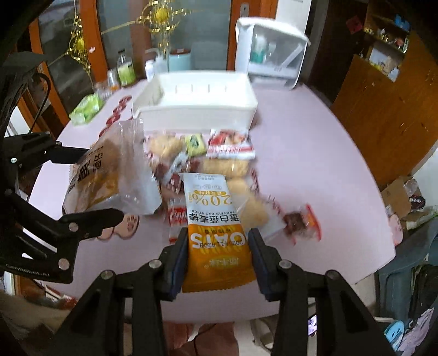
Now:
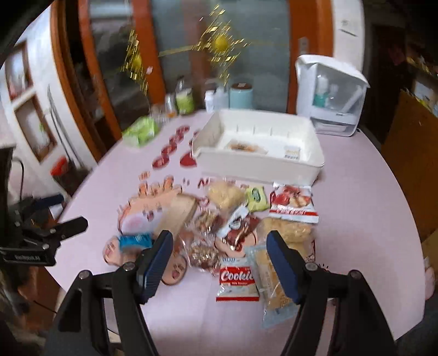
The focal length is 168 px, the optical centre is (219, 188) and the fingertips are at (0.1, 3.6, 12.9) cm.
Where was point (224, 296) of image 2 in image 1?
[175, 235]
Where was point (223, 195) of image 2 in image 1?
[163, 146]
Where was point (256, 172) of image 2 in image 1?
[194, 123]
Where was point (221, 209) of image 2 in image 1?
[162, 158]
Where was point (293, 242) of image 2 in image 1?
[232, 177]
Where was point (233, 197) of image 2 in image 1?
[172, 145]
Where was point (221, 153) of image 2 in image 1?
[159, 109]
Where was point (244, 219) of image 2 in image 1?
[184, 164]
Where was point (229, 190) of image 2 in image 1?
[168, 141]
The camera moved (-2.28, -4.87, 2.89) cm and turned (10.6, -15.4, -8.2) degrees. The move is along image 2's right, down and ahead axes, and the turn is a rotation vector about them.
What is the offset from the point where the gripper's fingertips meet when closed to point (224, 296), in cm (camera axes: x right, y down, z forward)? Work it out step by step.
In image 1: (175, 235)
Lens distortion: too large to triangulate
Estimated depth ≈ 22.5 cm
Right of the camera ≈ 0.9 cm
Down from the camera ≈ 17.0 cm
Offset = (right, down, depth) − fingertips = (0.9, 17.0, 22.5) − (0.1, 3.6, 12.9) = (0.8, 13.4, 9.6) cm
Between the fingers? no
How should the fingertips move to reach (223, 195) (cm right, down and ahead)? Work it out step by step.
In image 1: (163, 146)
Lens distortion: too large to triangulate
Estimated depth ≈ 33.8 cm
Right of the camera = (x − centre x) × depth ÷ focal length = (223 − 219) × 33.8 ÷ 168 = 0.8 cm
Down from the camera = (y − centre y) × depth ÷ focal length = (195 − 188) × 33.8 ÷ 168 = 1.4 cm
Offset = (right, down, depth) − fingertips = (0.8, 1.4, 33.8) − (0.1, 3.6, 12.9) = (0.7, -2.2, 20.9) cm
Between the fingers? no
